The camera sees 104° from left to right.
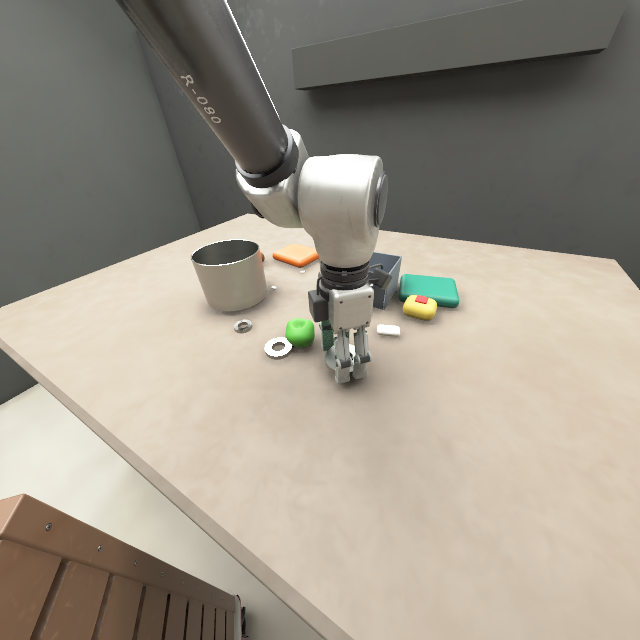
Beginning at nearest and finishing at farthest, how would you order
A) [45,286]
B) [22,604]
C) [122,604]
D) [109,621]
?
[22,604] < [109,621] < [122,604] < [45,286]

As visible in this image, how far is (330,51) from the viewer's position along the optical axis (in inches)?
37.17

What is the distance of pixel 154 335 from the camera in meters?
0.53

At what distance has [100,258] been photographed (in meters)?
1.52

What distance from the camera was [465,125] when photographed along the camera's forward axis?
37.32 inches

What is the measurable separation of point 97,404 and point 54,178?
1564 millimetres

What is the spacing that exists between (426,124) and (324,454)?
1245mm

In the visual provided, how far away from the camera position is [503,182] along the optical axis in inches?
38.74

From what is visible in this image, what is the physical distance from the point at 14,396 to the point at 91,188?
3.961 ft

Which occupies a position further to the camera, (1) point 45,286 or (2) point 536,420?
(1) point 45,286

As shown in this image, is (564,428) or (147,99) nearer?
(564,428)

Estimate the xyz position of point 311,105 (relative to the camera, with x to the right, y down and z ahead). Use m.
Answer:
(-0.040, -0.997, 1.162)

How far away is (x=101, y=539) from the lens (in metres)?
0.27

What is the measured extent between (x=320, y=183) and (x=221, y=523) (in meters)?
0.37

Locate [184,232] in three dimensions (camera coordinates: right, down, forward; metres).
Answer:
(-1.045, -0.675, 1.928)

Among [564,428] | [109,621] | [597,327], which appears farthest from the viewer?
[597,327]

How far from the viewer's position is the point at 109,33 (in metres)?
1.30

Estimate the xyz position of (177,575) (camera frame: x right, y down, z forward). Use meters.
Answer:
(-0.226, 0.406, 0.397)

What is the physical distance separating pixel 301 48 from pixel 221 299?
1115 mm

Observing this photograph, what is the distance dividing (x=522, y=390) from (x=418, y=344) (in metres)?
0.17

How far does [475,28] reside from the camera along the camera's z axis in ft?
2.46

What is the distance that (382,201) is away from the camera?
254 millimetres

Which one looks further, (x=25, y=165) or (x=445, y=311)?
(x=25, y=165)
